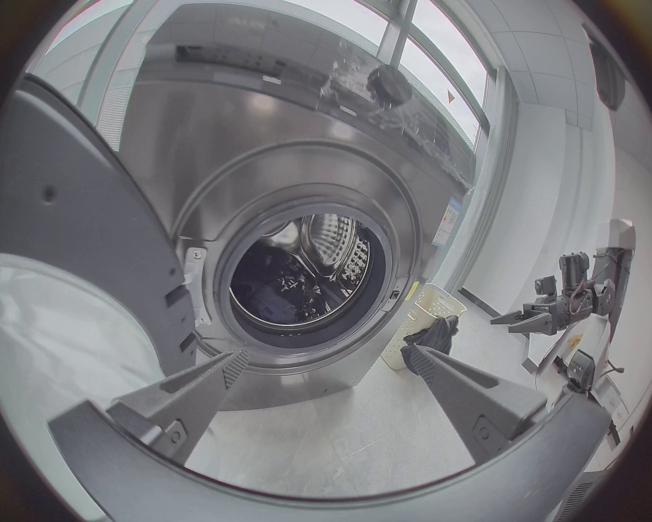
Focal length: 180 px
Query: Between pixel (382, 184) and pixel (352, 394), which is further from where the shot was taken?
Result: Pixel (352, 394)
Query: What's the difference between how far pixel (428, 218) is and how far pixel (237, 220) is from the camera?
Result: 11.0 cm
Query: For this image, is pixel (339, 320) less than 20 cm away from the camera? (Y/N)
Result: N
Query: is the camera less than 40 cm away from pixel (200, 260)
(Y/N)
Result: Y
